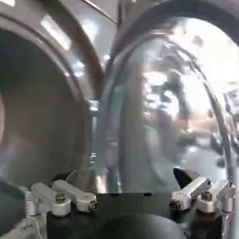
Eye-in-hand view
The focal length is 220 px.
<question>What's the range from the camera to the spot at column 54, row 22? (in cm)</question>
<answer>~43.9 cm</answer>
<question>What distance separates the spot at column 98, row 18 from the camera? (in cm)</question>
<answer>~53.3 cm</answer>
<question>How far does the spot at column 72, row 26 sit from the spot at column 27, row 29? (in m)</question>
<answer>~0.099 m</answer>
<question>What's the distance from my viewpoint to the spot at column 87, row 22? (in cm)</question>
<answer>~50.0 cm</answer>
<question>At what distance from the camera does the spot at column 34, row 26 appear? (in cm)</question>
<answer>~41.3 cm</answer>
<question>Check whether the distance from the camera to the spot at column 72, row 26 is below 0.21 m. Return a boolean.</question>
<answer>false</answer>
